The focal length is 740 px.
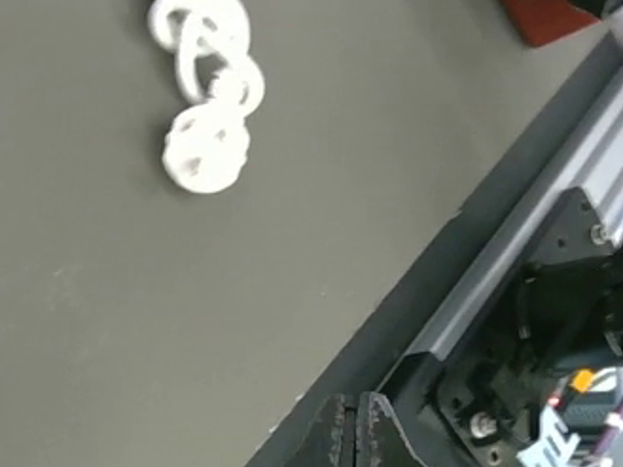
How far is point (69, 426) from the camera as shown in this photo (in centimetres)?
26.6

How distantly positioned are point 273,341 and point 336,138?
0.108 meters

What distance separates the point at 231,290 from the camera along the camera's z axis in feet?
1.044

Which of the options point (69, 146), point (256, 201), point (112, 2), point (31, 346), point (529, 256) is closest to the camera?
point (31, 346)

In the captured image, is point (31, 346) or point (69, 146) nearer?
point (31, 346)

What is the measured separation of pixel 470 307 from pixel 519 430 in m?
0.074

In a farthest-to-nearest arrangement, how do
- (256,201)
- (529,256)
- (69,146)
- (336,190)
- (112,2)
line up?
(529,256), (336,190), (256,201), (112,2), (69,146)

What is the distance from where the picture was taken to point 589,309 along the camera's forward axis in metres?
0.374

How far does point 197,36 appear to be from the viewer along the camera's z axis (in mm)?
308

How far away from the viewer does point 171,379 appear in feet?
0.963

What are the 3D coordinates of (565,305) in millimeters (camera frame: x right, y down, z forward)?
(136, 39, 389)

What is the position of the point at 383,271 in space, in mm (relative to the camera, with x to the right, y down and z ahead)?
(37, 20, 373)

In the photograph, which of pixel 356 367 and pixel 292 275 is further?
pixel 356 367

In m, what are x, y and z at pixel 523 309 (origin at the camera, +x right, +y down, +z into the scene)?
(0.119, 0.043, 0.409)

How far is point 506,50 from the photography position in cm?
47.3

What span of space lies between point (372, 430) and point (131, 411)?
18.5 centimetres

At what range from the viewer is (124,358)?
28.3 cm

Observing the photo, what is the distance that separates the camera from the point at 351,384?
14.29 inches

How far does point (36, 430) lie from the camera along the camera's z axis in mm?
259

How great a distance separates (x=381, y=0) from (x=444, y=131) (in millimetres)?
77

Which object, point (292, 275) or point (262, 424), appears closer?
point (262, 424)

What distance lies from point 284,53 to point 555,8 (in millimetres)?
192

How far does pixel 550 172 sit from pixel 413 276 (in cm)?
14.9
